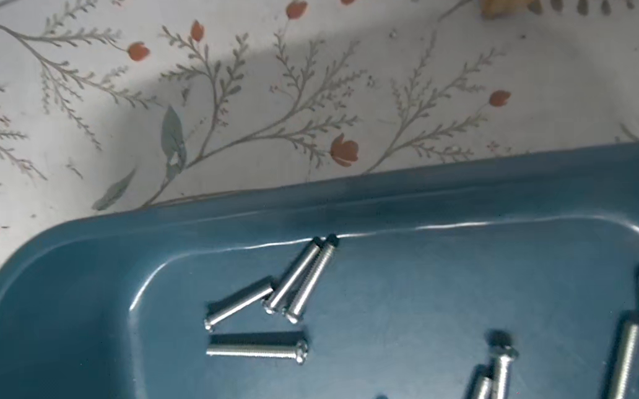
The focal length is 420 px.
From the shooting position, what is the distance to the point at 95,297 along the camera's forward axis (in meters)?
0.157

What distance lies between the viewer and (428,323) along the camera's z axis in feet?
0.530

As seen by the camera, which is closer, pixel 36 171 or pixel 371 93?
pixel 371 93

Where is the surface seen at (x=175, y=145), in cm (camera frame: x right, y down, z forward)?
(-6.4, -2.2, 18.3)

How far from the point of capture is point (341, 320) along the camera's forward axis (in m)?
0.167

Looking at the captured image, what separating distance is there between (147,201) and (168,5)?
0.080 metres

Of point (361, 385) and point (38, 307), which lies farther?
point (361, 385)

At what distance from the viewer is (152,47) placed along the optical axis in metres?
0.185

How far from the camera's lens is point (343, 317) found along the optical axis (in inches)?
6.55

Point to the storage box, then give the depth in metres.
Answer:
[57, 379], 0.141 metres

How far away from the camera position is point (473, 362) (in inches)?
6.26

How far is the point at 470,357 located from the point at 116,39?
195 millimetres

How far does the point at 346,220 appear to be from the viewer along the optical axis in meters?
0.160

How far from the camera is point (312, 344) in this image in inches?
6.63

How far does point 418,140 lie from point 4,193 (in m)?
0.194

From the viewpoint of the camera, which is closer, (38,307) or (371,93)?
(38,307)

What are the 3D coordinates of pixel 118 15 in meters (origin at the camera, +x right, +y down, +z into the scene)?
(-0.090, -0.076, 0.187)

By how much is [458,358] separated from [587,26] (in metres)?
0.122
